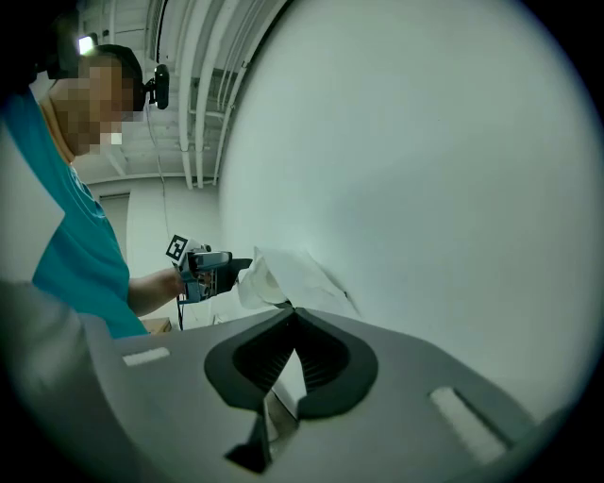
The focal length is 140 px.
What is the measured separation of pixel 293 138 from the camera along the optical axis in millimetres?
328

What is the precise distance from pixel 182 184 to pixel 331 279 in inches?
110.15

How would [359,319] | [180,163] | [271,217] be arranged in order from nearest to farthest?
[359,319] → [271,217] → [180,163]

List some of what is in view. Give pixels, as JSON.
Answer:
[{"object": "roll", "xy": [276, 278]}]

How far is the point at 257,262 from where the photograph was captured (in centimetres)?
24.5

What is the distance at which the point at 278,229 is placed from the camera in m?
0.429

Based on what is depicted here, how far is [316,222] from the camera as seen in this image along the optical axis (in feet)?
0.950

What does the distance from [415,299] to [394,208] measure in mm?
121

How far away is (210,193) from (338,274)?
259.9 centimetres

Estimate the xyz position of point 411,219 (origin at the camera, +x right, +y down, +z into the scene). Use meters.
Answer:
(0.134, -0.024, 0.148)

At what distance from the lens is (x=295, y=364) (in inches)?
16.79

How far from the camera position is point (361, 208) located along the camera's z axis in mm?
204

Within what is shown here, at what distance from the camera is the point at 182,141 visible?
1.039 metres

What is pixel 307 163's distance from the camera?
294 mm

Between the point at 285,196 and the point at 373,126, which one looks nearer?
the point at 373,126

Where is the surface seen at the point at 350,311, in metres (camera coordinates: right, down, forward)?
(0.085, 0.125, 0.223)

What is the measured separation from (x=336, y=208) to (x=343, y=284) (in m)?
0.136

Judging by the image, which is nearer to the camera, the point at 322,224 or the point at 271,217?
the point at 322,224
